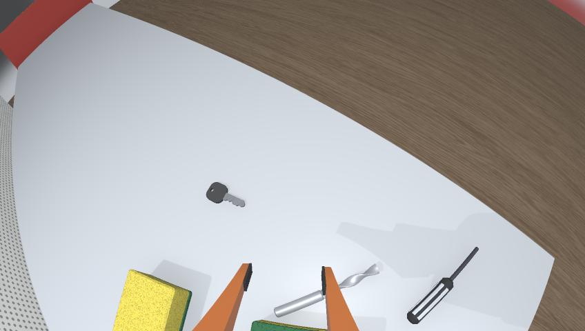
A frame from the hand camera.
the key horizontal side vs hand: left
the drill bit at (319, 296) side relative to gripper (left/right): right
claw tip to the sponge at (151, 305) distance: 6 inches
